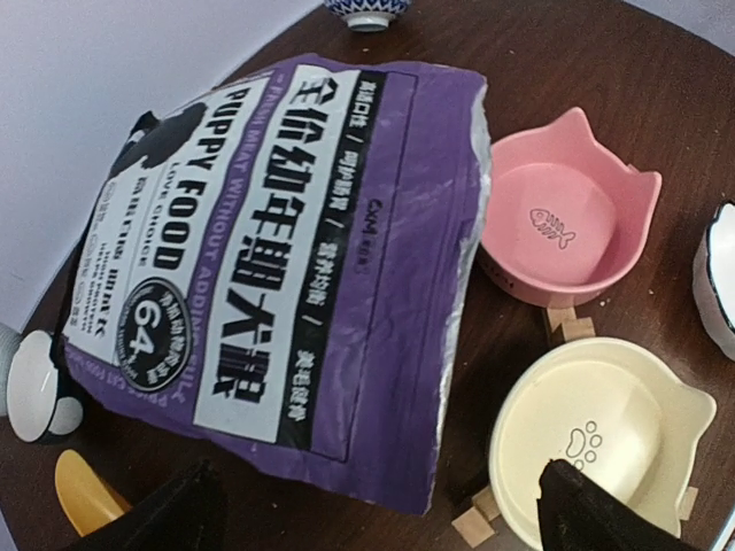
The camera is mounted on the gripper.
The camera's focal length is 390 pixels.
> Please report the left/right offset of the purple bag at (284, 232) from the gripper. Answer in mm. Roughly is fine.
49 to the left
> Measured only along the gripper's pointing direction, how far away from the fingertips is the purple bag (mm)? Roughly is fine. Just the number.
120
